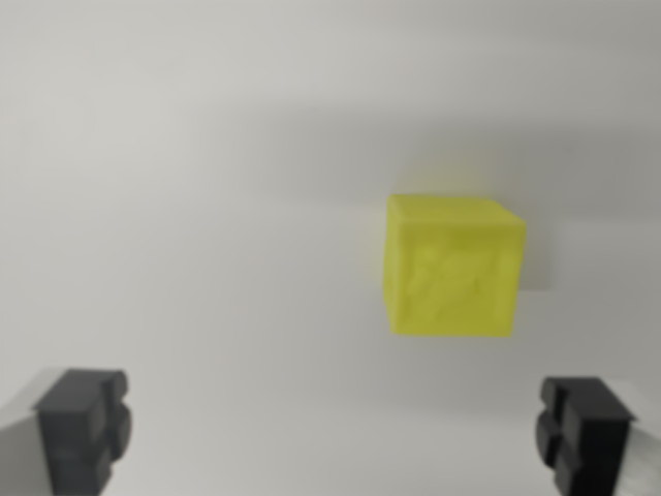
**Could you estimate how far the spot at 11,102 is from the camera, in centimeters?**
25.8 centimeters

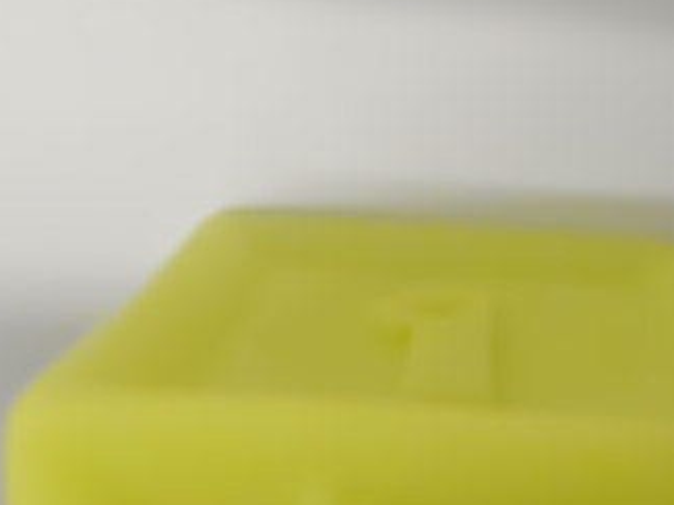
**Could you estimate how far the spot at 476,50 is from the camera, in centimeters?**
10.8 centimeters

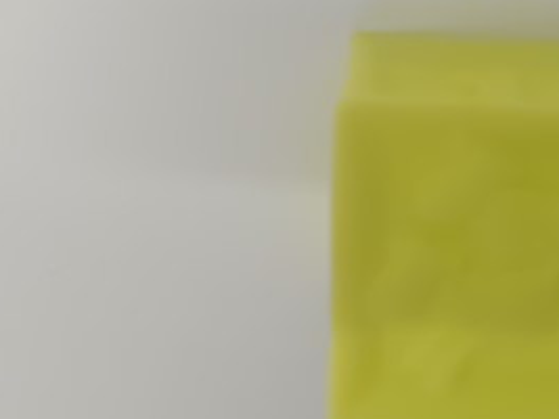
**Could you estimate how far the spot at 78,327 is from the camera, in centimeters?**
22.7 centimeters

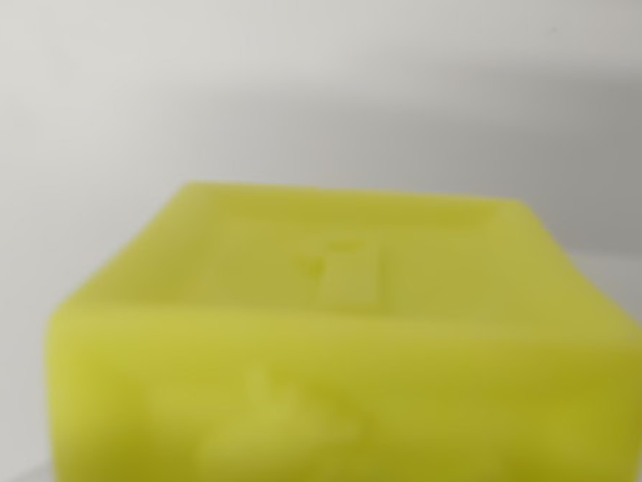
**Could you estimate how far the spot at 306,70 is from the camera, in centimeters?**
23.7 centimeters

